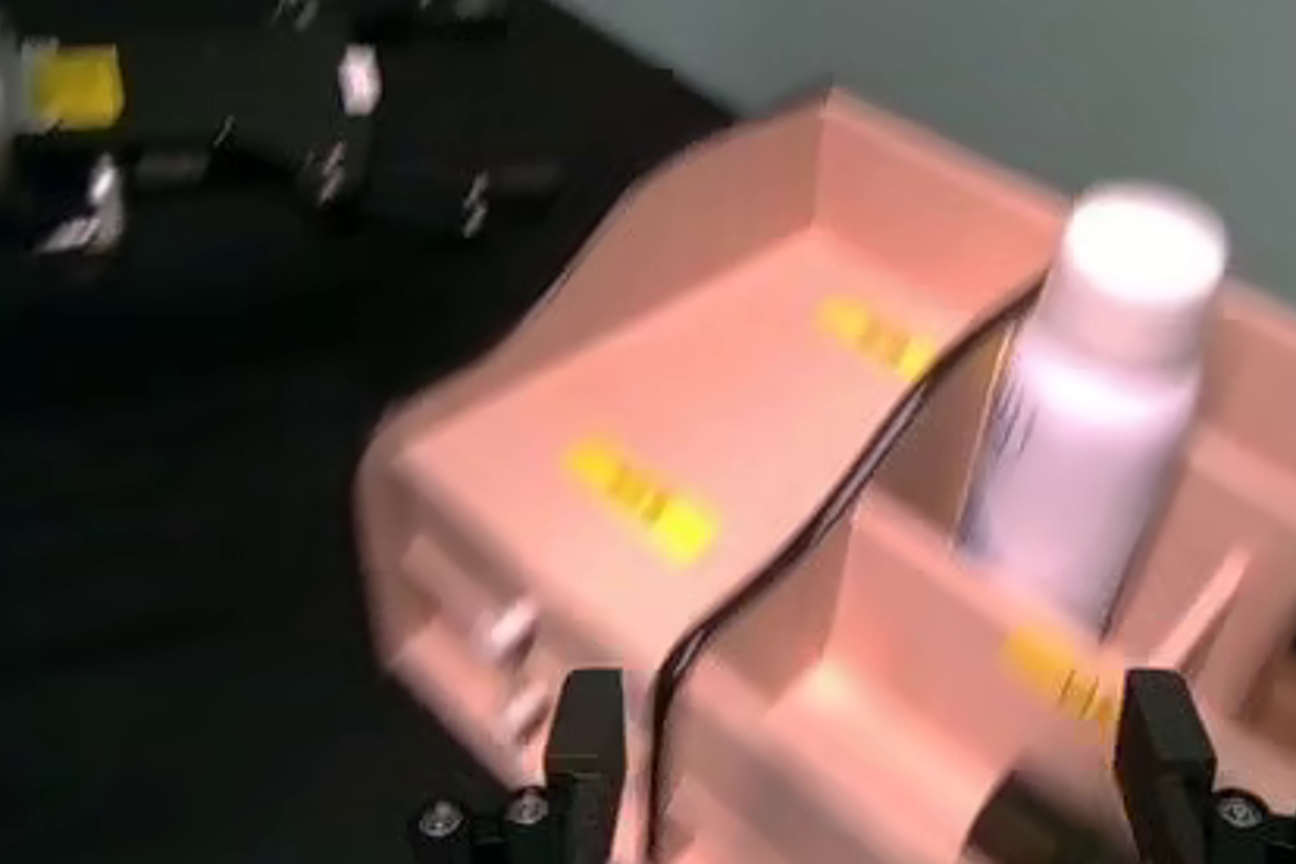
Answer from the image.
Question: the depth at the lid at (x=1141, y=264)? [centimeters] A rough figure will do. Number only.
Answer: 25

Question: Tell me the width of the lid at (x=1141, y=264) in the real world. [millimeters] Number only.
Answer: 32

